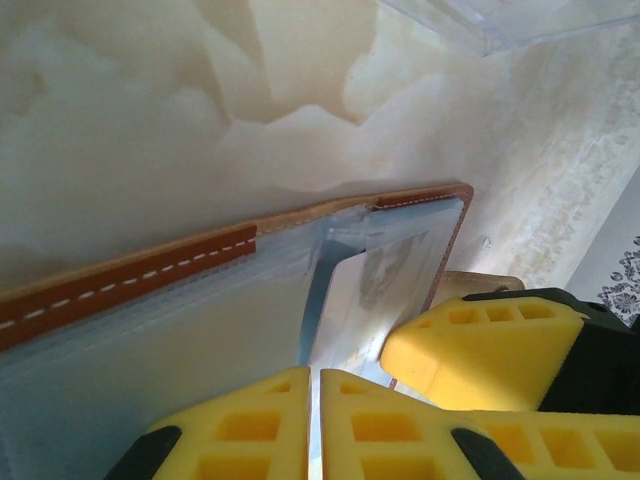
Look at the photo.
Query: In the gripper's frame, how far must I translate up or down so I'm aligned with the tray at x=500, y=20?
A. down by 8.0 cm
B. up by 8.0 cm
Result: B
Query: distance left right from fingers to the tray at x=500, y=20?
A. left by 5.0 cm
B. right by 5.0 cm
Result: B
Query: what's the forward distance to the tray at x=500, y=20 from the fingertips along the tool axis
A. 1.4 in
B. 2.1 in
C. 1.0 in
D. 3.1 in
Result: B
